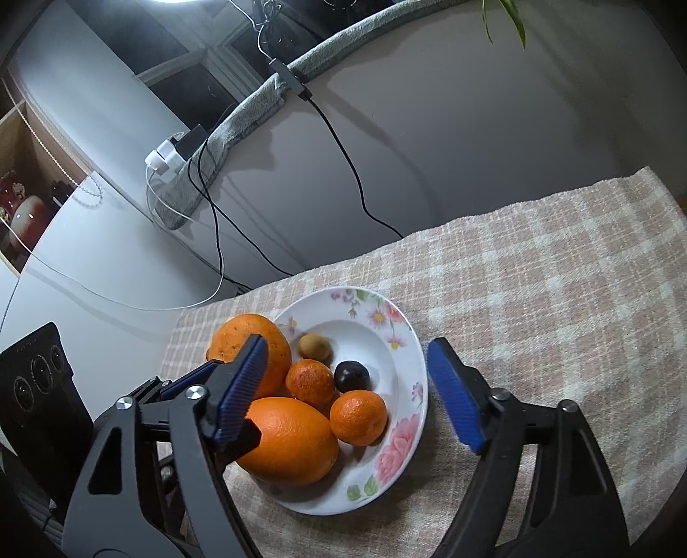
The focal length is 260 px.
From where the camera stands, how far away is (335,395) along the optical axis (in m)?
0.179

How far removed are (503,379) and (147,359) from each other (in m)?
0.612

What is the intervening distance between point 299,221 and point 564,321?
0.424m

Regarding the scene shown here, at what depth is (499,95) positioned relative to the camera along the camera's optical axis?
22.6 cm

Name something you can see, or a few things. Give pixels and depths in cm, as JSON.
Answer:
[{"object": "checked cloth", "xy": [558, 308], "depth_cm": 13.2}, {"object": "plate", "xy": [403, 335], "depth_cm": 16.1}]

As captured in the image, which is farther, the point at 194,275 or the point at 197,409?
the point at 194,275

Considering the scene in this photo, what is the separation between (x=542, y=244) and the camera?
16.1 cm

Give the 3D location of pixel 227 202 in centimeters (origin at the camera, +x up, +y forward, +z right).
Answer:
(12.7, 44.4, -21.8)

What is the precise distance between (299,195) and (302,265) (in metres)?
0.195

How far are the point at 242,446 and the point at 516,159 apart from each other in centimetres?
42.0

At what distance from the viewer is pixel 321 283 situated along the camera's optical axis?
0.287m

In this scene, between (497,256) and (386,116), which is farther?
(386,116)

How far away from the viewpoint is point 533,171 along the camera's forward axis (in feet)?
0.966

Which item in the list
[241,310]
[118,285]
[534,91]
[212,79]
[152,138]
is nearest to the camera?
[534,91]

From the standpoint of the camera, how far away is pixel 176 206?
0.450 metres

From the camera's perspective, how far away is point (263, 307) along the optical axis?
0.328 metres

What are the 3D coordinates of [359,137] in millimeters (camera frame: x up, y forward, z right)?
(177, 317, 18)

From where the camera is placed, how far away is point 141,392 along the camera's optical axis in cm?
13.4
